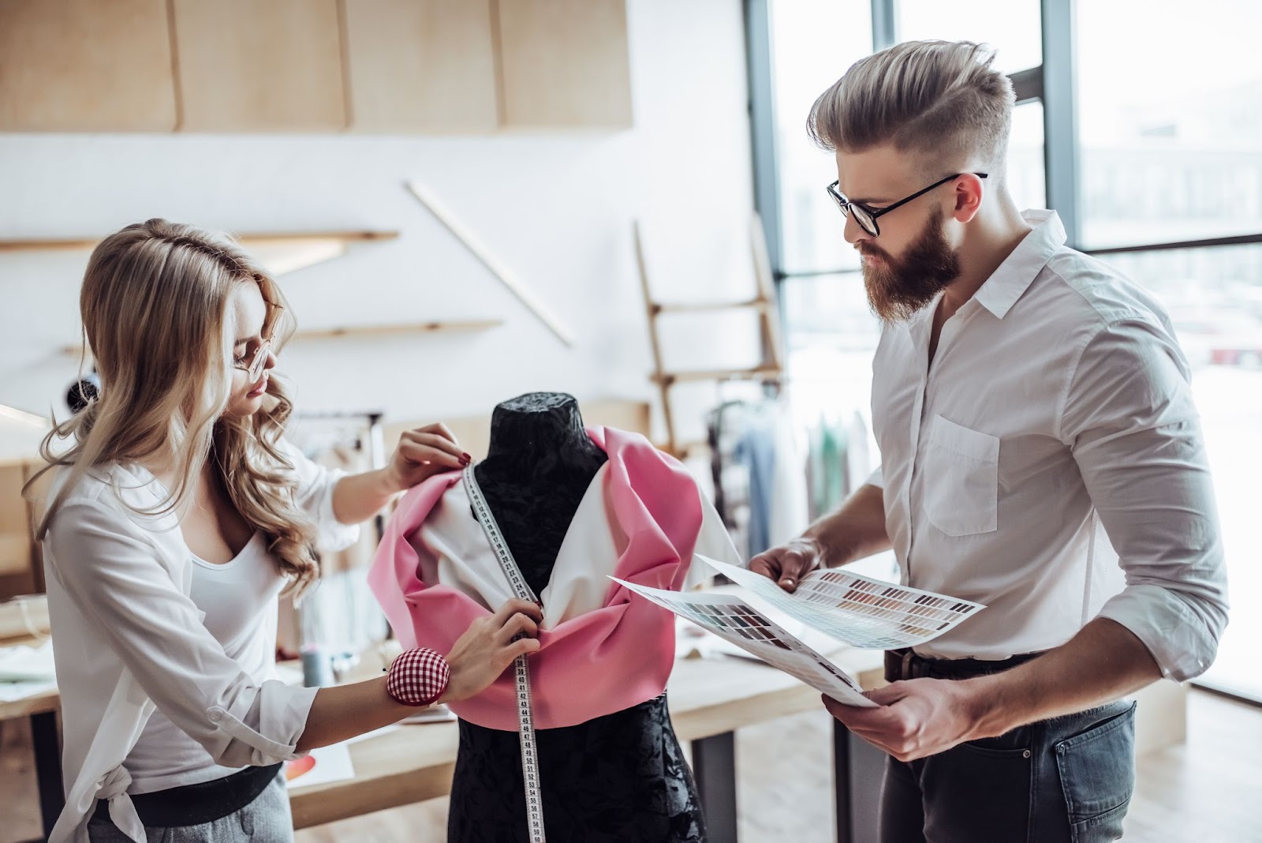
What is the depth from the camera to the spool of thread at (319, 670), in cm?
219.1
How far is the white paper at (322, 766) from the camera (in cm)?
181.0
